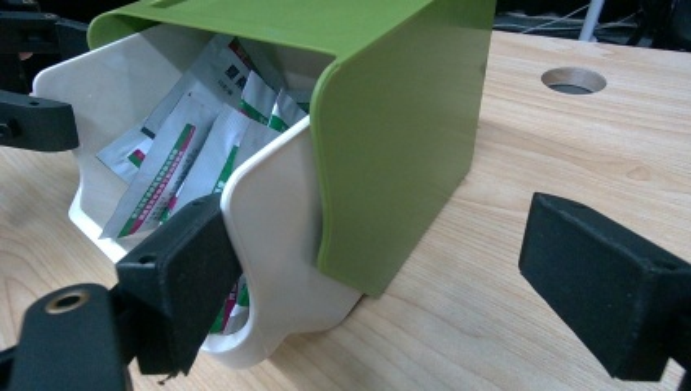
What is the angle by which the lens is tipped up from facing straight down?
46°
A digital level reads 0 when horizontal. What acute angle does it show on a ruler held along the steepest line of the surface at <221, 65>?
57°
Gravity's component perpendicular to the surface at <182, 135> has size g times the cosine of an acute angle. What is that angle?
53°
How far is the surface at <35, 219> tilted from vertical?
90°
